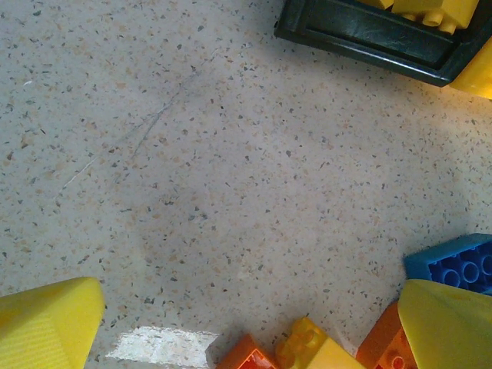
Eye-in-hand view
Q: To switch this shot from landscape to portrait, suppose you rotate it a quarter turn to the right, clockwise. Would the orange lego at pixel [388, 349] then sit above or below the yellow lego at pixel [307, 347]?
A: Below
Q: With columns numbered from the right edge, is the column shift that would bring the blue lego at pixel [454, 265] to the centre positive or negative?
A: Positive
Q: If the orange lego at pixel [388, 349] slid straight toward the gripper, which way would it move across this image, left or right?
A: Left
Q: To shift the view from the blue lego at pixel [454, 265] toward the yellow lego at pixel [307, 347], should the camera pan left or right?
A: Left
